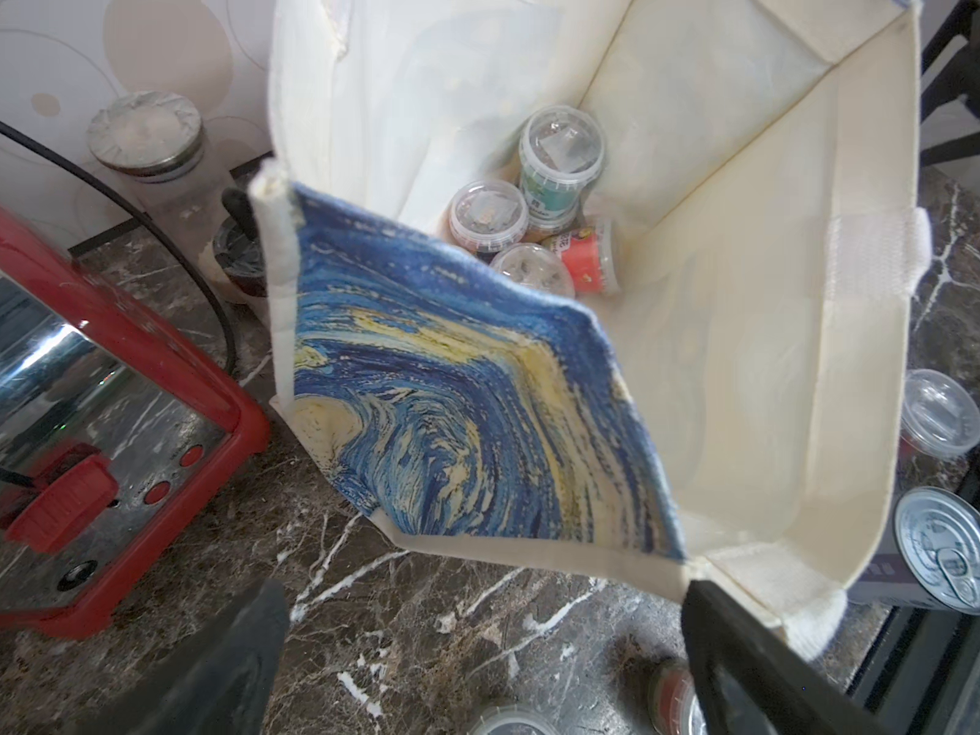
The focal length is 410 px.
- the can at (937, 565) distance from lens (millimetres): 273
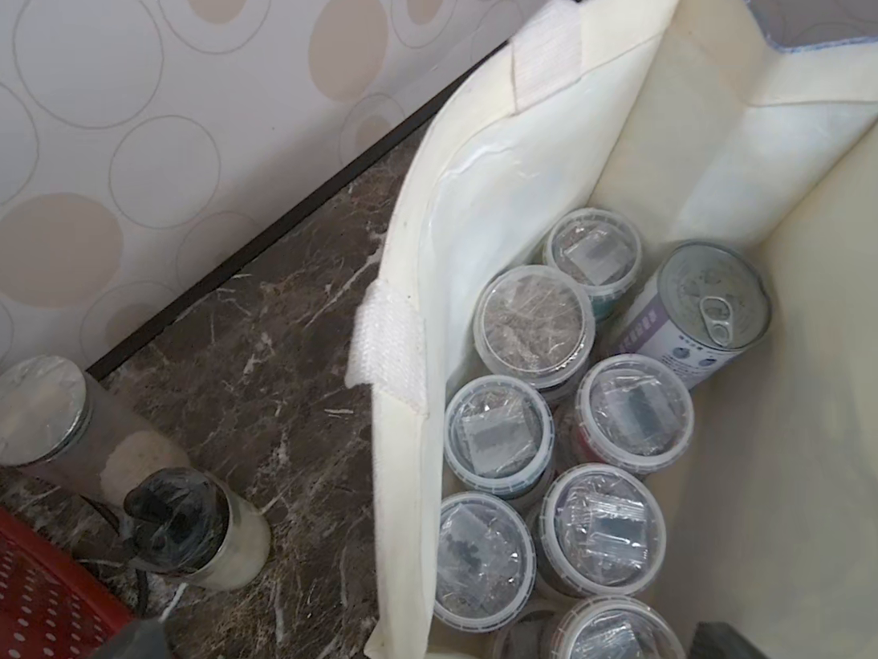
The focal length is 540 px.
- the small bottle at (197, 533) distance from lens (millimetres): 337
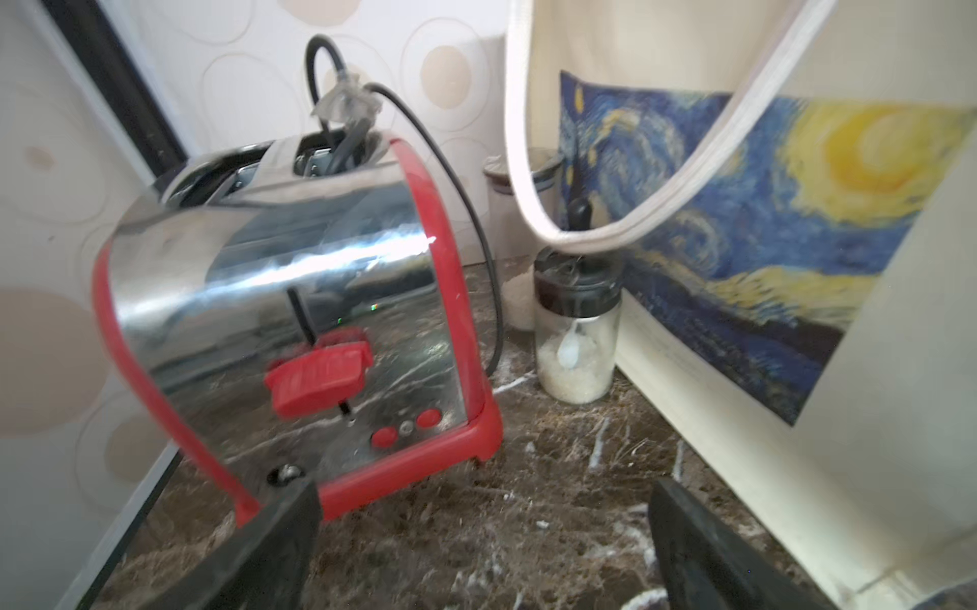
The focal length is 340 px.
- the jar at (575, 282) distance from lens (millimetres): 219
